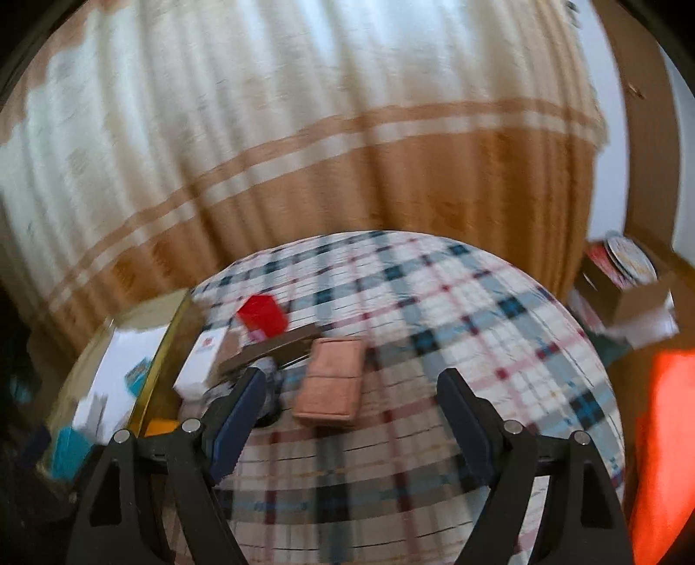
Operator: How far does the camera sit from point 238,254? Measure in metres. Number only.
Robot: 0.503
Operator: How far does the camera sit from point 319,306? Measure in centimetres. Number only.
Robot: 29.0
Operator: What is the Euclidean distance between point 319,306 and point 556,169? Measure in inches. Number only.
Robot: 22.3
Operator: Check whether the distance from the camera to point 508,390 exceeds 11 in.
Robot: nope
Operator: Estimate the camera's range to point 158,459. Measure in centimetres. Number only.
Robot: 5.5
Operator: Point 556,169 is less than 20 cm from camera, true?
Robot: nope
